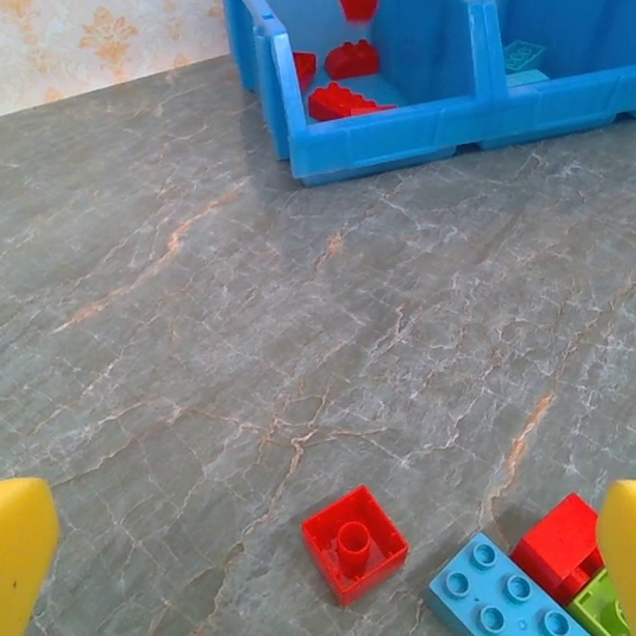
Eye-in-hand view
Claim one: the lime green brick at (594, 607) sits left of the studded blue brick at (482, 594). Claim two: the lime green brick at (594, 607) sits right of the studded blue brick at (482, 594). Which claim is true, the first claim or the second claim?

The second claim.

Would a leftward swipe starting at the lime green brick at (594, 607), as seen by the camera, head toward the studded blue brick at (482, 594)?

Yes.

